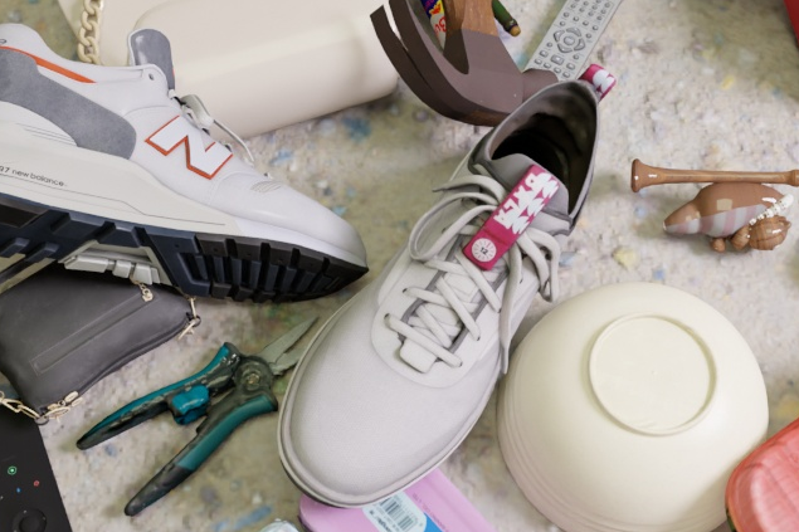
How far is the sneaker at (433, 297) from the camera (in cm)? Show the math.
Edge pixels: (598, 98), (285, 471)
Real span across the line of sight: about 24.9 cm
Apparent span = sqrt((598 - 285)^2 + (471 - 98)^2) = 487 px
Focal length: about 1150 px
Distance from the camera = focal length * real span / apparent span = 1150 * 24.9 / 487 = 58.8 cm
